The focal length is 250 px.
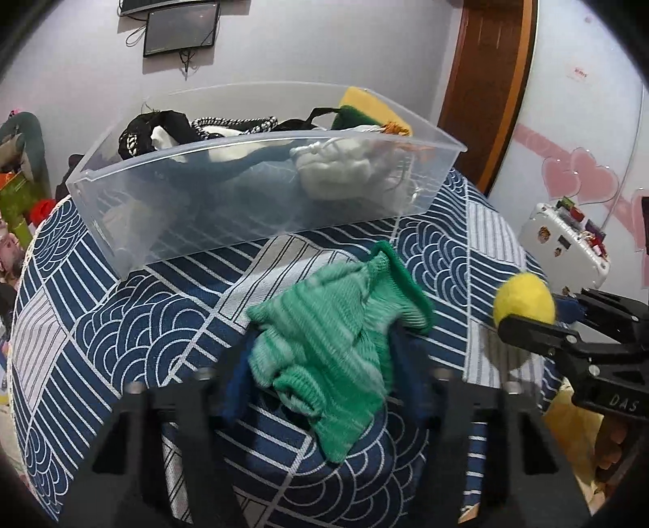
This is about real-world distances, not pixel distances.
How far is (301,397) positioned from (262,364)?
0.020 m

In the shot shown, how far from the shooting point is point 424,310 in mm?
127

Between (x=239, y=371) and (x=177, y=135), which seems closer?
(x=239, y=371)

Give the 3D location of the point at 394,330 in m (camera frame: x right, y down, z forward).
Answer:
(0.031, 0.030, 0.106)

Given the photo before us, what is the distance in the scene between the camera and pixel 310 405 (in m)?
0.088

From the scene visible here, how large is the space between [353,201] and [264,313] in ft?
0.323

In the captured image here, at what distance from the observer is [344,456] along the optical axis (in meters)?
0.086

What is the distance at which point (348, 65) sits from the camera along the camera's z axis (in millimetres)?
1286

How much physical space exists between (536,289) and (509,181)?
4.220ft

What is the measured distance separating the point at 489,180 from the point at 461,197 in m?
1.159

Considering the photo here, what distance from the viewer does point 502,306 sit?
123mm

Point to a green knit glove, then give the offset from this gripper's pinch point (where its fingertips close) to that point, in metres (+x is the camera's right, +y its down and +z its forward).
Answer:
(337, 337), offset (0.005, -0.005, -0.035)

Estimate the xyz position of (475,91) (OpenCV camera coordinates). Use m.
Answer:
(1.215, -1.387, 1.389)

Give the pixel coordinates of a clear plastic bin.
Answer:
[252, 211]

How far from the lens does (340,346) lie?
94mm

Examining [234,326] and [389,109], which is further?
[389,109]

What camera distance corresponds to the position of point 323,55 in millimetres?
1179

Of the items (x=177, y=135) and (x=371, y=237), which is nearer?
(x=177, y=135)

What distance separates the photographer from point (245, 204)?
0.430 feet
